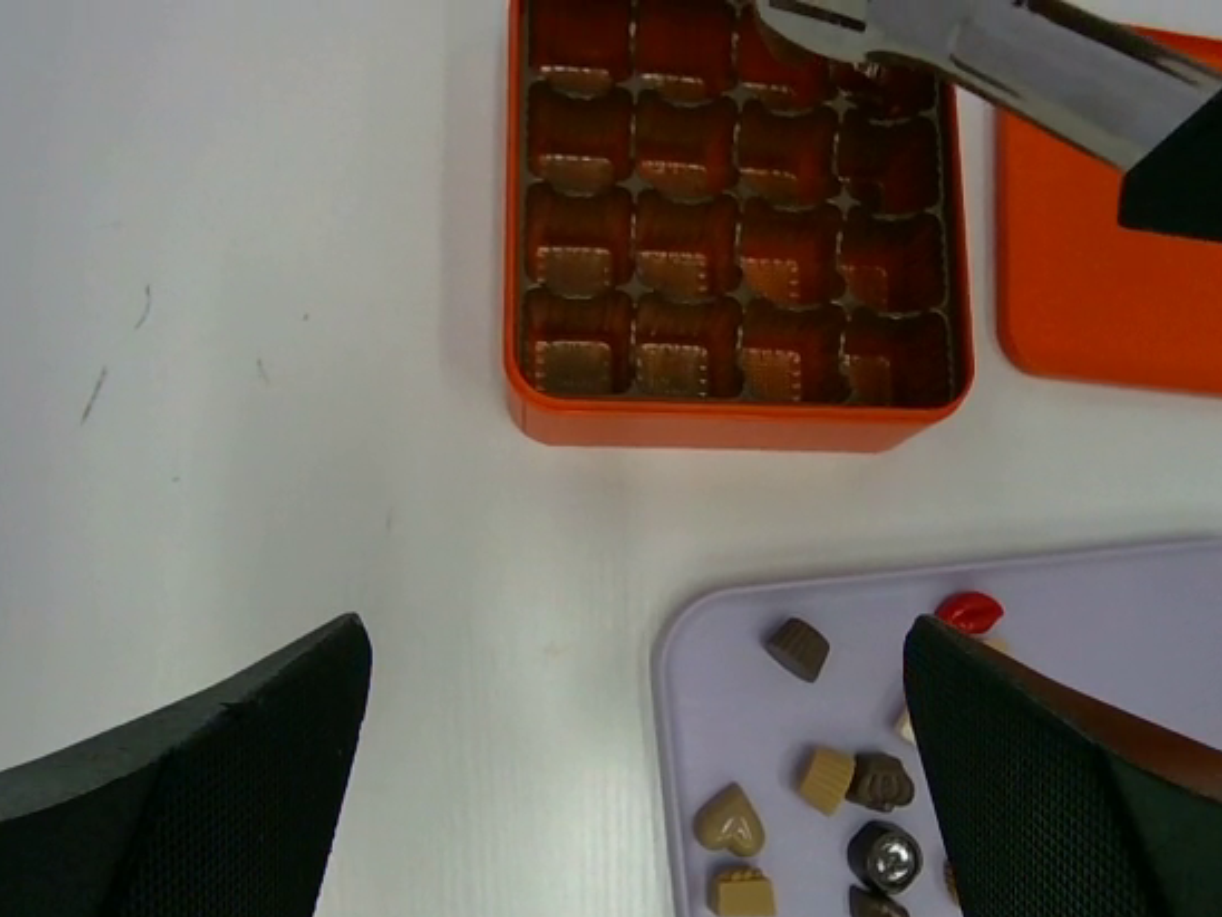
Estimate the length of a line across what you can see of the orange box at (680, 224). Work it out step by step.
Physical span ≈ 18.4 cm
Edge pixels: (506, 221), (961, 229)
Apparent span = sqrt((961 - 506)^2 + (229 - 221)^2) = 455 px
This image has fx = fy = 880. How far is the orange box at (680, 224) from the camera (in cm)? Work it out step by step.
Depth = focal length * physical span / apparent span = 880 * 18.4 / 455 = 35.6 cm
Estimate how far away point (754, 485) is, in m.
0.386
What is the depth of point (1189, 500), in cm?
41.7
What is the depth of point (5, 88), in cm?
36.1
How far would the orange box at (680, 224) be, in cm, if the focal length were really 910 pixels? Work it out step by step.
Depth = focal length * physical span / apparent span = 910 * 18.4 / 455 = 36.8 cm
